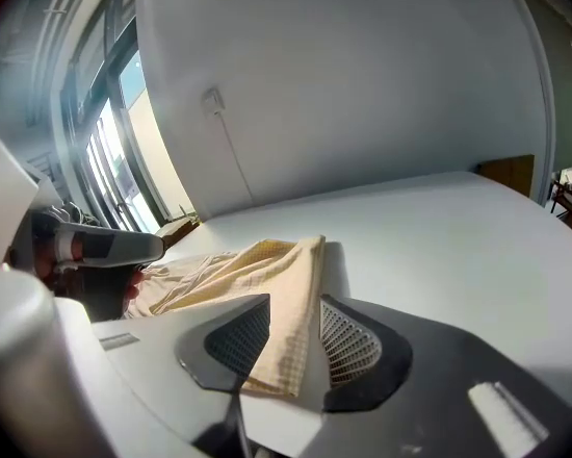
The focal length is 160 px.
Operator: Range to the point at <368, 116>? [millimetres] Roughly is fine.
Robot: 435
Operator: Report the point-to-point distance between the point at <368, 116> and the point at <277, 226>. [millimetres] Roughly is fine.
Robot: 507
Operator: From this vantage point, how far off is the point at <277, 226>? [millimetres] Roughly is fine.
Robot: 450
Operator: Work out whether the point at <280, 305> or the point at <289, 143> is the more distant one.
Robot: point at <289, 143>
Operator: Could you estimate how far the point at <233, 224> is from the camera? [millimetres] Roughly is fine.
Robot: 609
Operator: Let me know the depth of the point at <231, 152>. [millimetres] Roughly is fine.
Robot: 638
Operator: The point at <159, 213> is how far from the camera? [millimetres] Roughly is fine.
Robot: 1397
